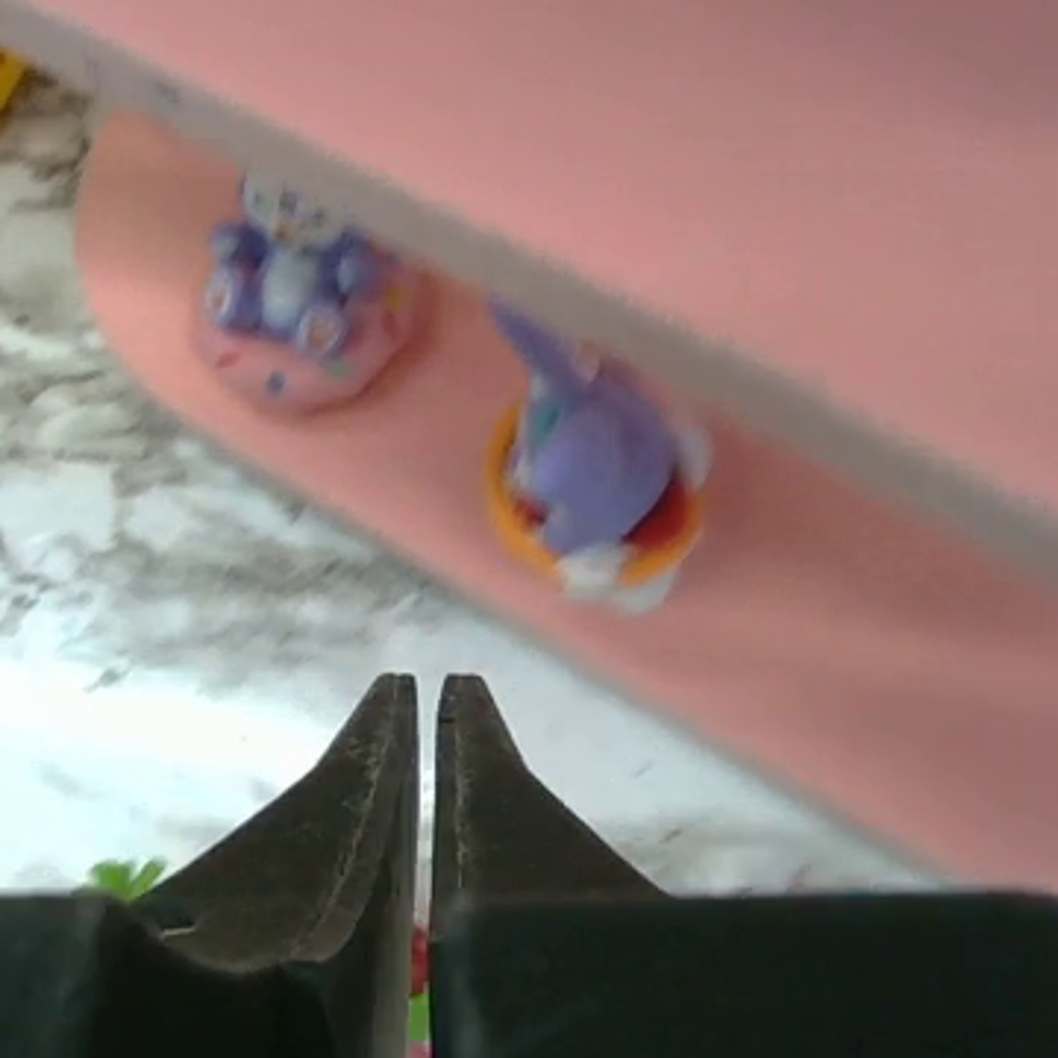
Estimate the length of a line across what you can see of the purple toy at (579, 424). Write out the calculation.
True size: about 2.9 cm
Opposite edges: (522, 431), (665, 416)
Apparent size = sqrt((665 - 522)^2 + (431 - 416)^2) = 144 px
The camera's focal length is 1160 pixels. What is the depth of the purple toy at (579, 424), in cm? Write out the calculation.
Depth = focal length * true size / apparent size = 1160 * 2.9 / 144 = 23.4 cm
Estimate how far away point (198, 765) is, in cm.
31.7
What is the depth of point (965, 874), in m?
0.26
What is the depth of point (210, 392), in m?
0.32
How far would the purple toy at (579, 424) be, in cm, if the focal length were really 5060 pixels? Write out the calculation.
Depth = focal length * true size / apparent size = 5060 * 2.9 / 144 = 101.9 cm
